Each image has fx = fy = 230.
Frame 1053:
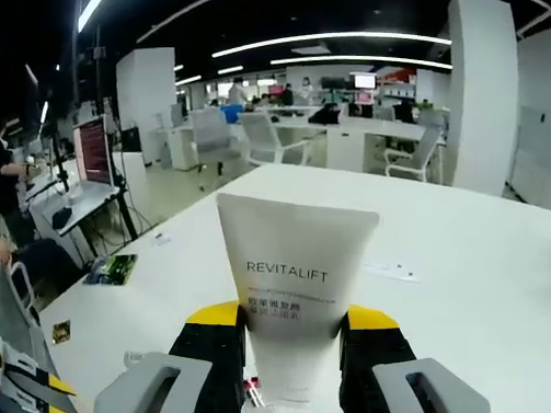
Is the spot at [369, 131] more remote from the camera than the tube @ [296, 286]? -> Yes
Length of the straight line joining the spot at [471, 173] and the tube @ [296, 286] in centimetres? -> It's about 279.2 cm.
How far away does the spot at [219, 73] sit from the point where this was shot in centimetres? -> Looks like 530.1 cm.
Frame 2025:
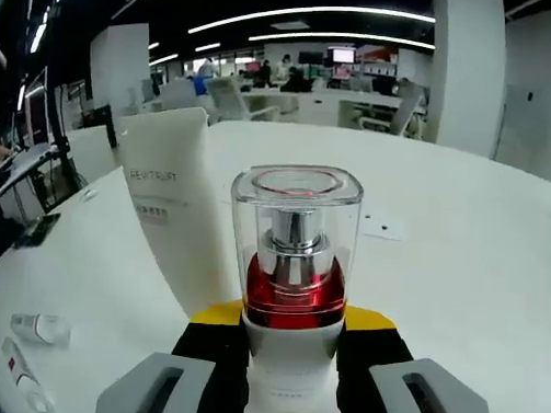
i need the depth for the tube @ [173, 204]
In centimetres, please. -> Looks like 9.4 cm.
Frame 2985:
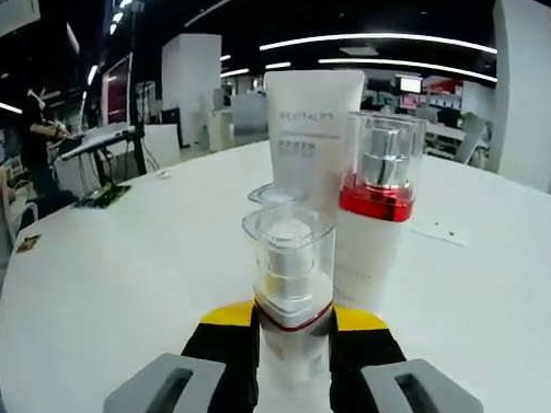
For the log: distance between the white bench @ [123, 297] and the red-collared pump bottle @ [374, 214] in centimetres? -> Best guess: 25.7 cm.
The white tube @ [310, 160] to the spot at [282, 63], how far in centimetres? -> My estimate is 612.7 cm.
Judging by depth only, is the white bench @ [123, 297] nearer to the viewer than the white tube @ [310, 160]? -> No
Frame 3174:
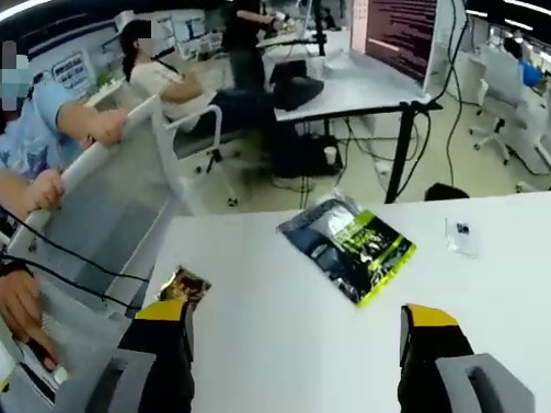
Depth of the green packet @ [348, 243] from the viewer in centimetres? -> It's 28.5 cm away.
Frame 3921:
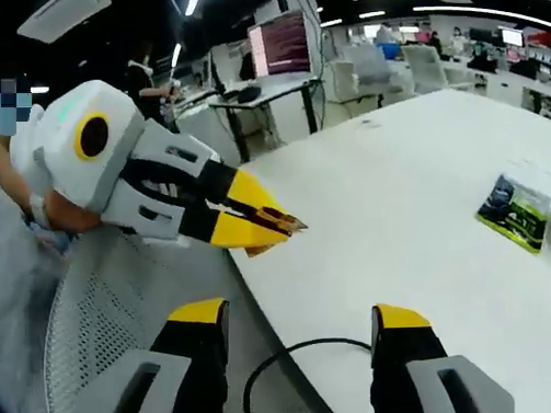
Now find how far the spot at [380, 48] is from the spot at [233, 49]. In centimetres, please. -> It's about 349.8 cm.
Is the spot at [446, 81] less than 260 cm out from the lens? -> Yes
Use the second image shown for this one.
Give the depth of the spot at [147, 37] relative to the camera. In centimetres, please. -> Roughly 316.3 cm.
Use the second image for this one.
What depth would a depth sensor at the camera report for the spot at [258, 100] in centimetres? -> About 219.9 cm.
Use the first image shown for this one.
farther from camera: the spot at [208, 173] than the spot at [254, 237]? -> Yes
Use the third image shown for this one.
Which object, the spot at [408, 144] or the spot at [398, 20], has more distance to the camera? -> The spot at [398, 20], I'd say.
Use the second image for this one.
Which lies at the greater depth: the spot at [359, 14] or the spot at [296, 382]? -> The farther one is the spot at [359, 14].
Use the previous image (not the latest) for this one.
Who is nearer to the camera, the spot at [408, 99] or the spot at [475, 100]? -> Pretty sure it's the spot at [408, 99].
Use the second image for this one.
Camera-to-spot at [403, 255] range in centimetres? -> The spot at [403, 255] sits about 25.9 cm away.
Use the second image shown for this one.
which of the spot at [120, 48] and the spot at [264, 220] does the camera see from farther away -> Probably the spot at [120, 48].
